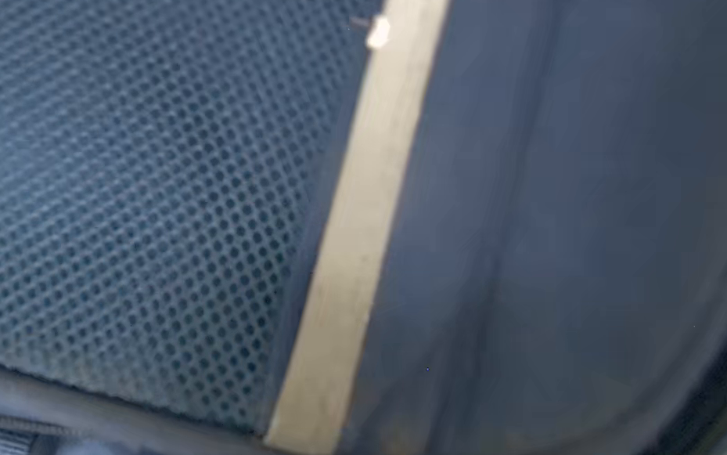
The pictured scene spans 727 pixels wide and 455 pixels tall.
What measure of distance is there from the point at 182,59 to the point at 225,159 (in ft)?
0.051

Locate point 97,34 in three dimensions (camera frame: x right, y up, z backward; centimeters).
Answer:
(-4.1, 2.8, -7.4)

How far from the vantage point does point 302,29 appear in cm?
7.8

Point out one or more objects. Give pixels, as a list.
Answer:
- blue mesh panel (58, 93)

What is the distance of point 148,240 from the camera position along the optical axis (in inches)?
2.94

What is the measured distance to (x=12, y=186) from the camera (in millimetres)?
70

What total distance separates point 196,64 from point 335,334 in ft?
0.145

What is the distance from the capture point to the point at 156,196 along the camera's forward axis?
0.074 meters

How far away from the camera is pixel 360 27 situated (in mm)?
78

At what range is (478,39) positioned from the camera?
0.079 meters

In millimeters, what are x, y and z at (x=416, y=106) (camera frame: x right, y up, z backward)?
(7, 16, -79)

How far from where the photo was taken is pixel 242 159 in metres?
0.077

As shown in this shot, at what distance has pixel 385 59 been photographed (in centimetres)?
7.8
